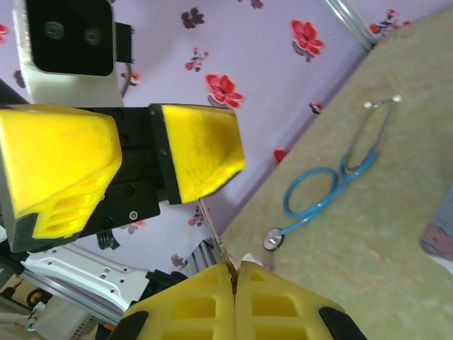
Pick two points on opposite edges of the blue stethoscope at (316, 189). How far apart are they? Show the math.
True span ≈ 36.5 cm
Endpoints: (264, 246), (401, 98)
Apparent span = √((401 − 264)² + (246 − 98)²) = 202 px
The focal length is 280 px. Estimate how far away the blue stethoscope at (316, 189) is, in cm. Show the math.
Depth = focal length × true span ÷ apparent span = 280 × 36.5 ÷ 202 = 50.6 cm
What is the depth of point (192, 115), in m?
0.135
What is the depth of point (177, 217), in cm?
75.2
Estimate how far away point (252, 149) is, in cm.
77.3
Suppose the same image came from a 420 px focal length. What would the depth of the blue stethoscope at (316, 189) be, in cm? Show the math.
Depth = focal length × true span ÷ apparent span = 420 × 36.5 ÷ 202 = 75.9 cm
